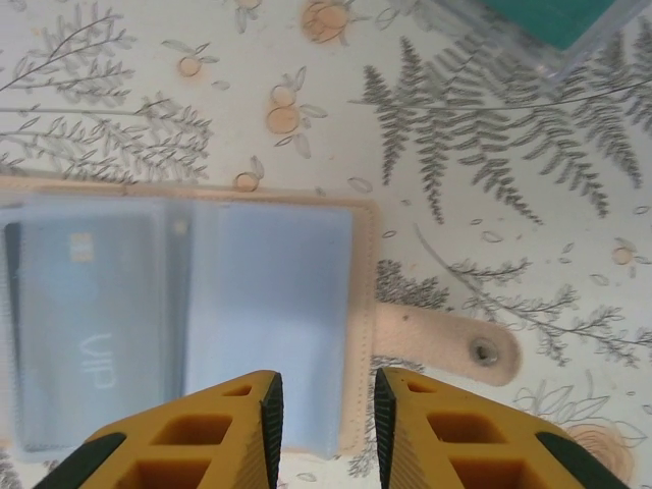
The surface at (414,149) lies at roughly 16.7 centimetres from the camera.
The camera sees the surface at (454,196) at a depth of 16.8 centimetres.
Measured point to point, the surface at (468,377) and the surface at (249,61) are 16.0 centimetres apart.
